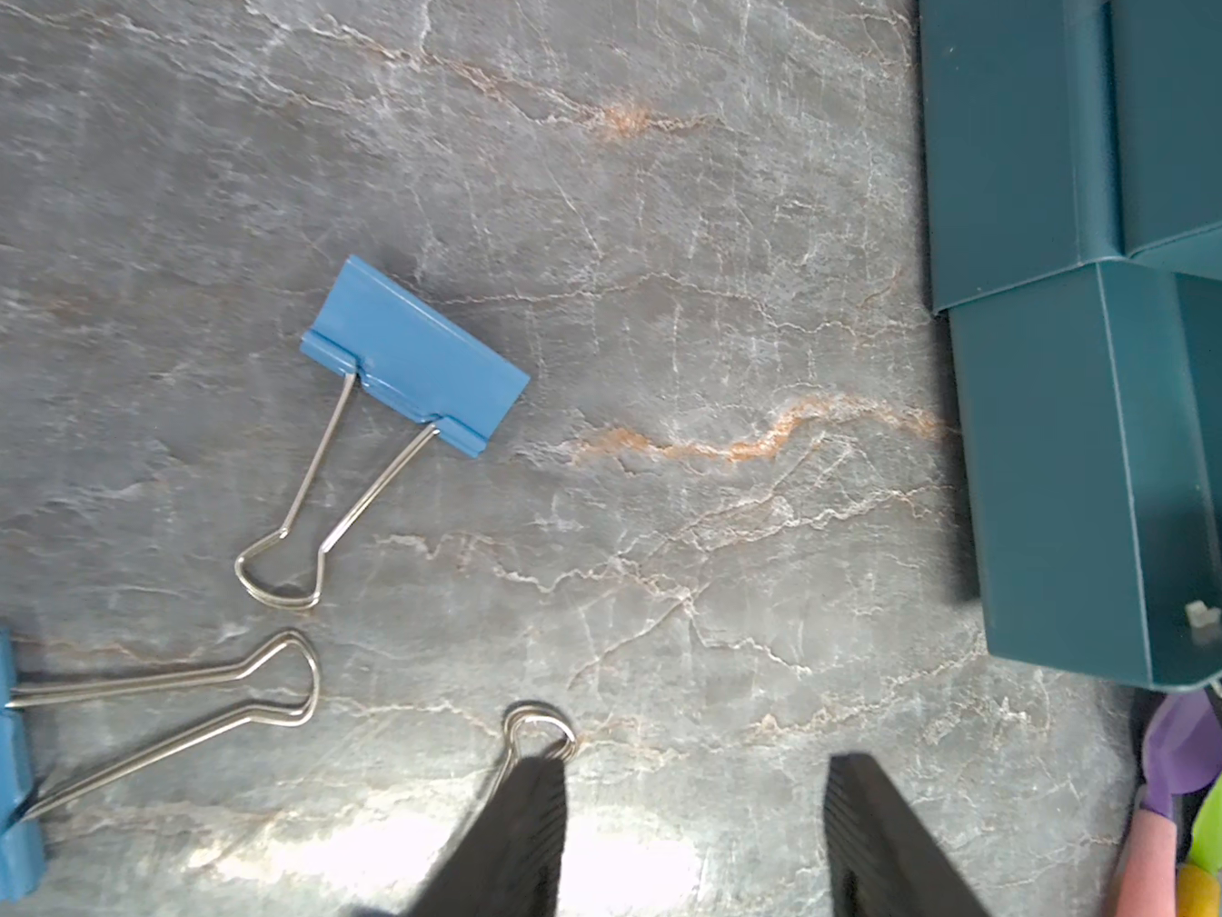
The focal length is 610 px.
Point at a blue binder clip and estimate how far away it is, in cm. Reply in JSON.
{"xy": [383, 340], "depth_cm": 15.7}
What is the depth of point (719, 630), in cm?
20.9
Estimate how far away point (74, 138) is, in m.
0.141
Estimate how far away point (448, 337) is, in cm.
15.9
